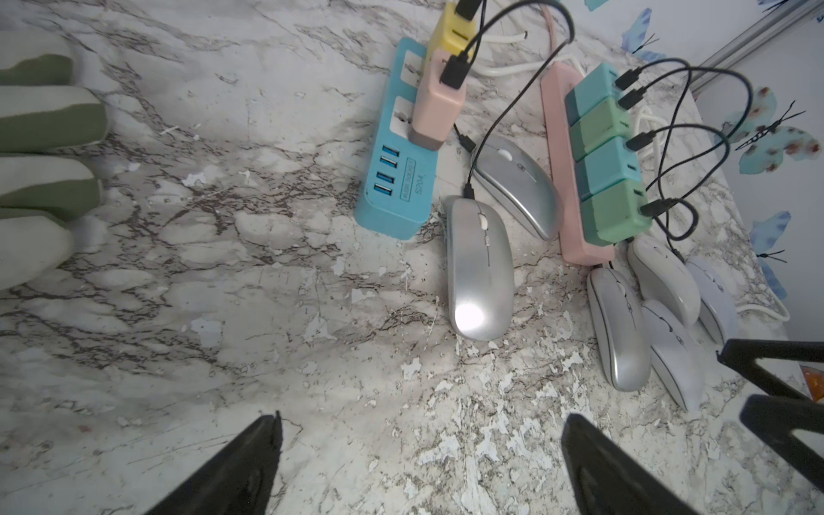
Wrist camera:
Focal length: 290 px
At its longest, the wireless mouse @ [513, 177] measures roughly 10.5 centimeters.
The blue power strip @ [393, 206] and the pink power strip @ [579, 252] differ in depth, and the closer of them is the blue power strip.
The wireless mouse @ [513, 177] has a width of 5.4 centimeters.
